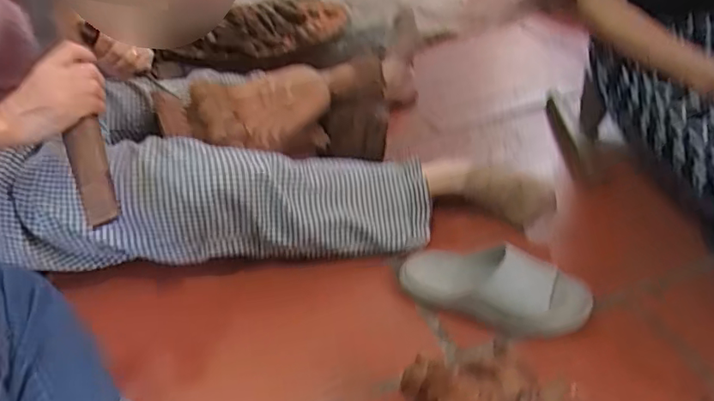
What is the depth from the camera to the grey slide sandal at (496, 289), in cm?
72.5
